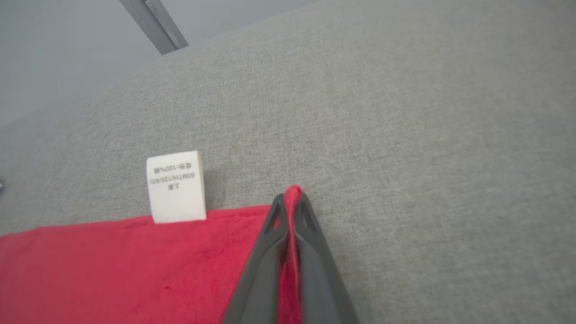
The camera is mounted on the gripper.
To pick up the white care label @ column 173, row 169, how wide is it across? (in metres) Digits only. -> 0.027
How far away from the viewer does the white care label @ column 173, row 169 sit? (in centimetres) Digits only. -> 10.3
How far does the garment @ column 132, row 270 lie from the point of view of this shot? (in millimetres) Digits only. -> 97
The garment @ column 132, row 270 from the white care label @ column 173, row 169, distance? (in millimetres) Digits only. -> 48
